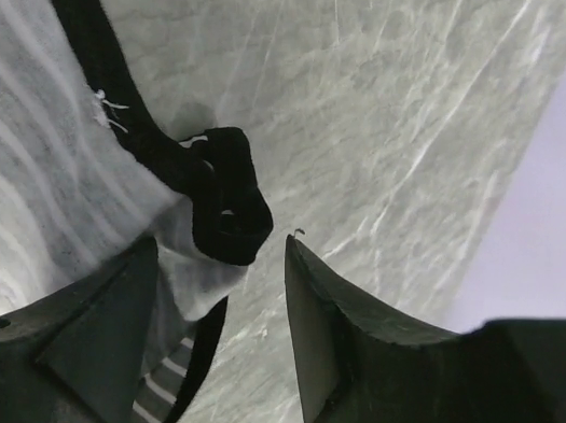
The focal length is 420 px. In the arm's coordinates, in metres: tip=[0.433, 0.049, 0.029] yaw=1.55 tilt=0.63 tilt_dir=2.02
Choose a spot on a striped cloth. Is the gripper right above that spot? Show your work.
Striped cloth: at (13, 191)
Where the gripper would land: (217, 245)
Offset right in the image: about -0.056 m
Offset up in the image: about 0.038 m
Image right, in the arm's axes = (cos(yaw), sin(yaw)) = (cos(1.55), sin(1.55)) = (0.021, 1.000)
Image up, in the arm's axes = (-sin(yaw), cos(yaw)) = (-1.000, 0.021)
Move = offset right * image right + offset up * image up = -0.056 * (0.021, 1.000) + 0.038 * (-1.000, 0.021) = (-0.039, -0.055) m
New position = tip + move = (0.433, 0.049) + (-0.039, -0.055) = (0.394, -0.006) m
Length of the move = sqrt((-0.039)^2 + (-0.055)^2) = 0.067 m
Lined up (within 0.02 m)? 0.067 >= 0.02, so no
